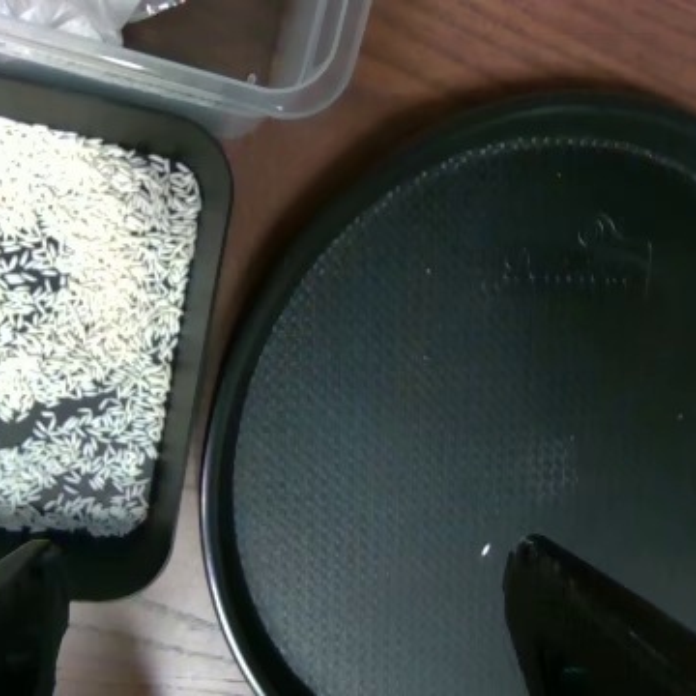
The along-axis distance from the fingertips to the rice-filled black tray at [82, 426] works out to 15.5 cm.
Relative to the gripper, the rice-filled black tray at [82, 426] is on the left.
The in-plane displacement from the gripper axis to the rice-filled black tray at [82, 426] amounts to 8.9 cm left and 7.6 cm down.
